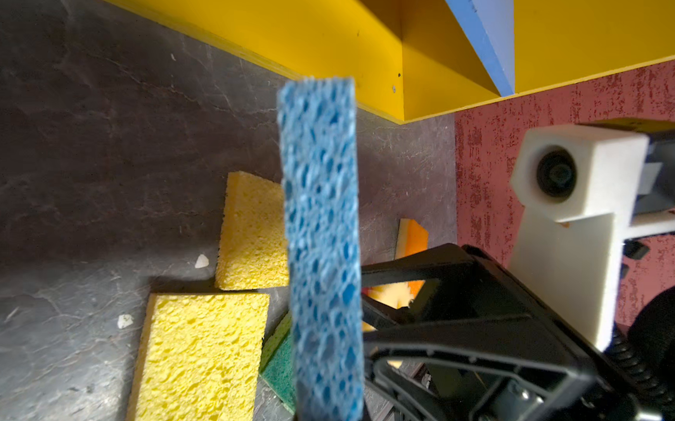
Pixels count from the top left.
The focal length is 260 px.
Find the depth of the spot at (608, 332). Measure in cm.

About 11.3cm from the camera.

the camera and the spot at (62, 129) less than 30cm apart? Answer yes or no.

Yes

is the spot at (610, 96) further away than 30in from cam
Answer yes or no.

No

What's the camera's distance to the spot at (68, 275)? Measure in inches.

Roughly 4.8in from the viewpoint.

